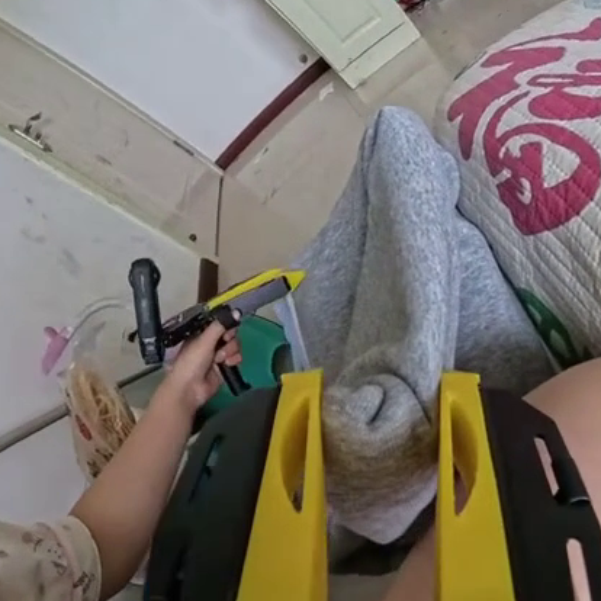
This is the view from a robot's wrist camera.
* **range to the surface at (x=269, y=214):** 6 ft
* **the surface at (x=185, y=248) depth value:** 6 ft
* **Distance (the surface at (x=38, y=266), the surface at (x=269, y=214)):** 3 ft
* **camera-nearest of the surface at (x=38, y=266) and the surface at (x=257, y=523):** the surface at (x=257, y=523)
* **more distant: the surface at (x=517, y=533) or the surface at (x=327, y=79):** the surface at (x=327, y=79)
